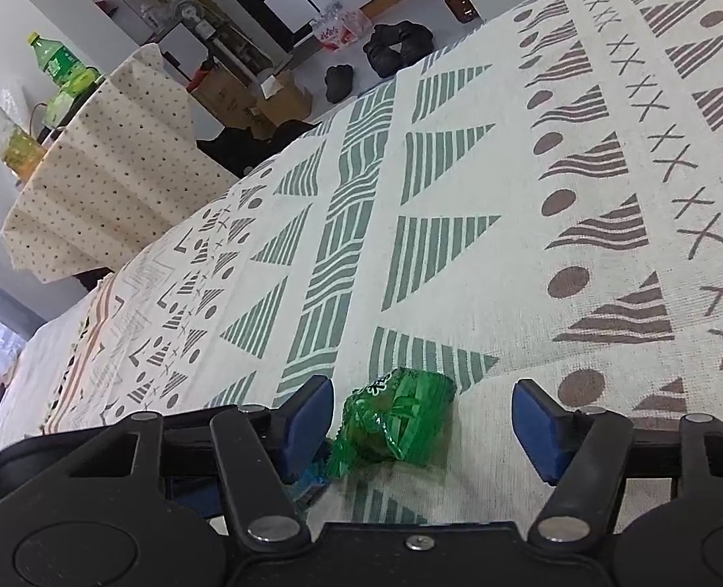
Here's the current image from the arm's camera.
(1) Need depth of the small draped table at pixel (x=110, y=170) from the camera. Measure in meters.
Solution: About 0.830 m
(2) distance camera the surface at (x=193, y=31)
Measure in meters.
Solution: About 2.666 m
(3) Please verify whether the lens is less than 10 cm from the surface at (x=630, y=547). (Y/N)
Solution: Y
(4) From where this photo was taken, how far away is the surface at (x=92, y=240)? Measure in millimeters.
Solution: About 872 mm
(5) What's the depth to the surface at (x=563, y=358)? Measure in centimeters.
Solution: About 17.4 cm
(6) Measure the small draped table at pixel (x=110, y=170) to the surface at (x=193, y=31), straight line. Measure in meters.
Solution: About 2.389 m
